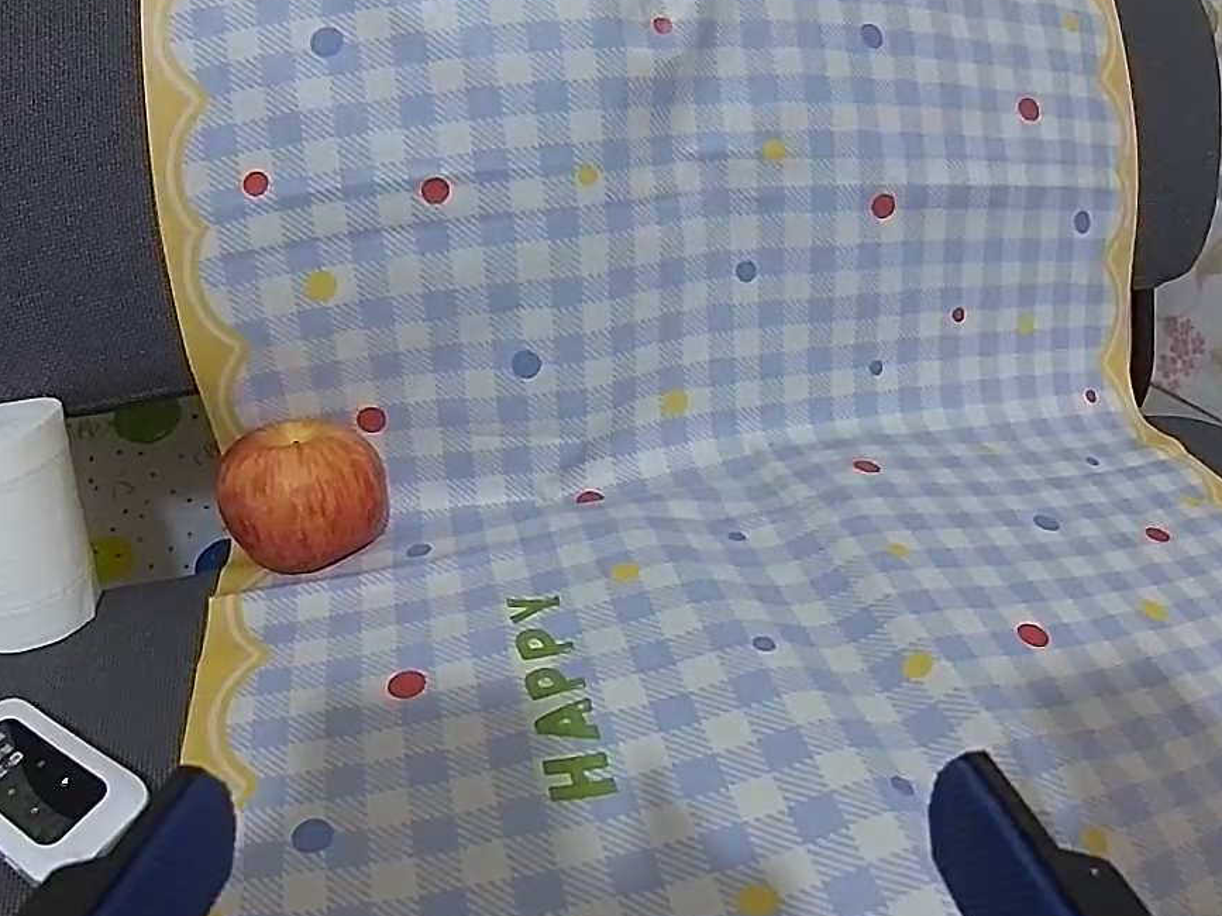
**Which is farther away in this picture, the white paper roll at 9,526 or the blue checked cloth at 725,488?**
the blue checked cloth

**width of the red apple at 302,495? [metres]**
0.08 m

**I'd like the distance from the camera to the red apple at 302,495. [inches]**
15 in

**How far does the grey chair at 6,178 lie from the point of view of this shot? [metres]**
0.32 m

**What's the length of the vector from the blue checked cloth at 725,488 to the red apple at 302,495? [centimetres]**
22 cm

